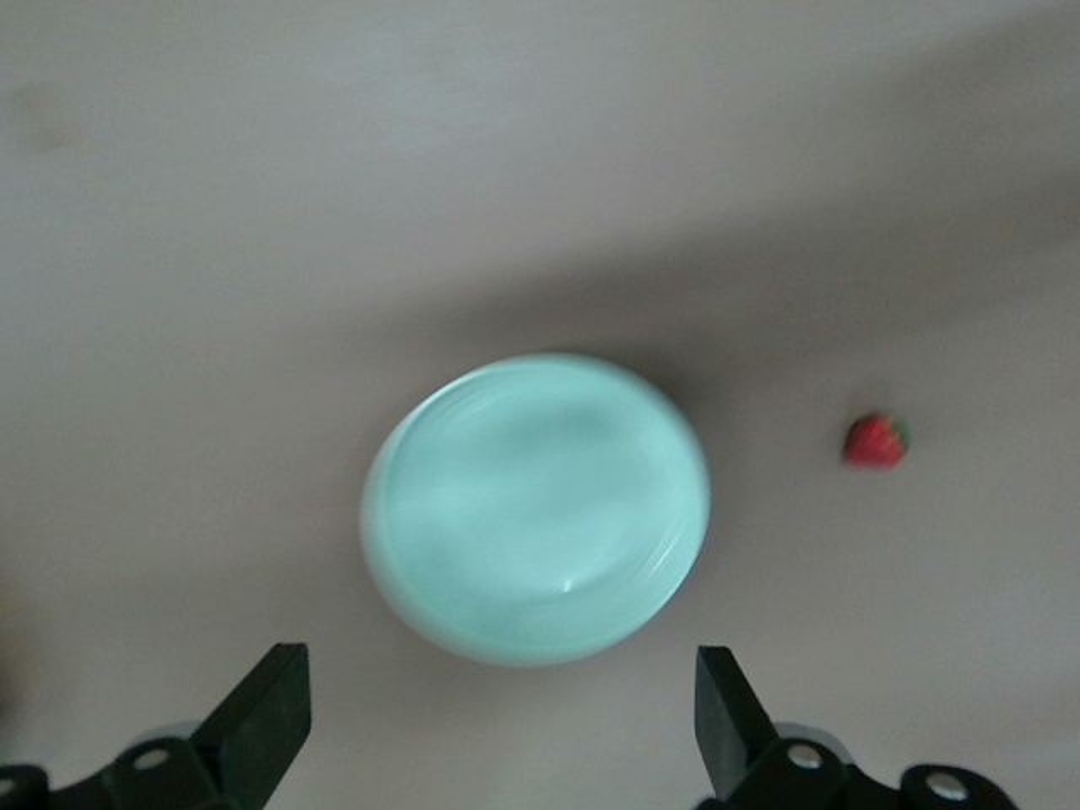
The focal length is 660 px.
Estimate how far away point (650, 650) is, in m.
0.46
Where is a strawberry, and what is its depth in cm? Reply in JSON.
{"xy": [874, 442], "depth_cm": 40.8}
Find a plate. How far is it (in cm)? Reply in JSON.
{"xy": [534, 513], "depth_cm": 41.0}
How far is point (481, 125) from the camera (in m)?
0.34
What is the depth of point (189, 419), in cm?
37.8
